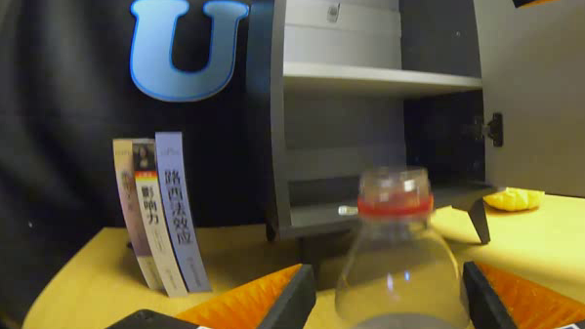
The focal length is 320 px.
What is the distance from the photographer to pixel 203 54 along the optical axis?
0.722m

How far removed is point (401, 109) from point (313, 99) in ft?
0.718

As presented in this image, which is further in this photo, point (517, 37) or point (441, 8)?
point (441, 8)

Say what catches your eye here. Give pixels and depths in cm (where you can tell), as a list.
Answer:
- clear plastic bottle [399, 312]
- dark cabinet [368, 48]: 65.7 cm

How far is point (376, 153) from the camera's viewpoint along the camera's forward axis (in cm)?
71.2

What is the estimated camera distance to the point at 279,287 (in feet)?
0.447

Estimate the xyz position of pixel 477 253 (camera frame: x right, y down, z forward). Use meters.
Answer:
(0.313, 0.195, 0.470)

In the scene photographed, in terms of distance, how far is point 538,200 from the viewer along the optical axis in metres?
0.588

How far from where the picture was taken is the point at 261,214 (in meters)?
0.819

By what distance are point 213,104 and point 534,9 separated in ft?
2.324

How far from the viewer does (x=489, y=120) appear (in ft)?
1.406

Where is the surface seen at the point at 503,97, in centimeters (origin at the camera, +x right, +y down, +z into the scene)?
(32.5, -11.4, 39.4)

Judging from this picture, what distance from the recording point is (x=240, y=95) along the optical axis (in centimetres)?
75.8

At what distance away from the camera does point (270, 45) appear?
1.099 feet

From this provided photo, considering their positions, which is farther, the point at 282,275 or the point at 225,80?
the point at 225,80

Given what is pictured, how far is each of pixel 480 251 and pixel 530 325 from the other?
1.616 ft

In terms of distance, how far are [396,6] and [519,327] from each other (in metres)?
0.799

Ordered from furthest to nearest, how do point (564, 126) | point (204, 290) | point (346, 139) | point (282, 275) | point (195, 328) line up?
point (346, 139)
point (204, 290)
point (564, 126)
point (282, 275)
point (195, 328)
